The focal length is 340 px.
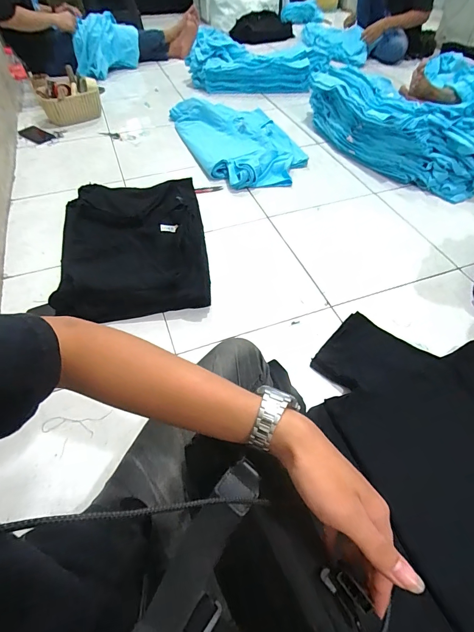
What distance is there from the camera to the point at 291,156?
122.7 centimetres

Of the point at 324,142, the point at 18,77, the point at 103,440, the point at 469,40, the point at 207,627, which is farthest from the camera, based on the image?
the point at 469,40

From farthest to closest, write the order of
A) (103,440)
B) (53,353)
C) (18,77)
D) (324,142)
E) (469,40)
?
(469,40) → (18,77) → (324,142) → (103,440) → (53,353)

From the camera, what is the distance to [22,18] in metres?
1.50

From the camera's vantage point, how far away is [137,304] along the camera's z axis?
793 mm

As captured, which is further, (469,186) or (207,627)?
(469,186)

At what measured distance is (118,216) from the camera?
0.98 m

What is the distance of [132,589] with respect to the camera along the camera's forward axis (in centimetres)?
35.5

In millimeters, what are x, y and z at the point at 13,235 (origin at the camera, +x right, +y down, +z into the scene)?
(-666, -241, 1012)

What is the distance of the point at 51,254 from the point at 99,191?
0.784ft

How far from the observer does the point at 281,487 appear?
36.2cm

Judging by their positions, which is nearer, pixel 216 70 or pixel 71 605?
pixel 71 605

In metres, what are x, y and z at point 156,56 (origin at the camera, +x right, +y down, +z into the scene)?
(-0.472, -1.525, 1.993)

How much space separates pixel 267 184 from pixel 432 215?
0.54 meters

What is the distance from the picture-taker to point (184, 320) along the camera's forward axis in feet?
2.72

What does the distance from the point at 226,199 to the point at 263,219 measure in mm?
162

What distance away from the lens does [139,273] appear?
83.4cm

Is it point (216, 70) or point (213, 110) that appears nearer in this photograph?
point (213, 110)

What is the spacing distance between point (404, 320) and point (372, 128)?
74.6 centimetres

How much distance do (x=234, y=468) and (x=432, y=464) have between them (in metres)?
0.44

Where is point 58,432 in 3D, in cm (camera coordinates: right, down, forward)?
(-34.5, 22.6, 65.7)

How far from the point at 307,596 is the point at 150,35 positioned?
7.879ft

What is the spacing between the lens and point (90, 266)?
0.82 meters
